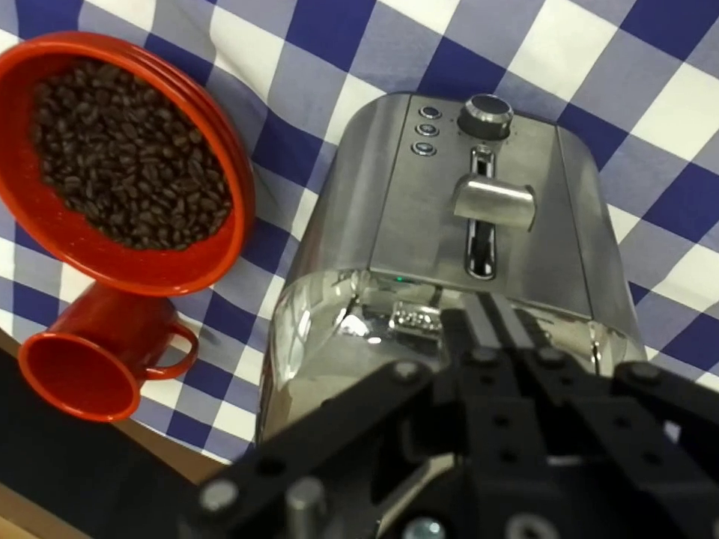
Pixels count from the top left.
I want to know how far pixel (232, 363) is from the camera. Give it in cm. Answer: 48.9
How far off is pixel (581, 407) from whoever took this picture? Give it in cm. Answer: 10.0
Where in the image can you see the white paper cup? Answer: Not found
Can the camera see the red mug right now? Answer yes or no. Answer: Yes
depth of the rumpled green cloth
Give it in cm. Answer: Rumpled green cloth not found
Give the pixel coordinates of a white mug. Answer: Not in view
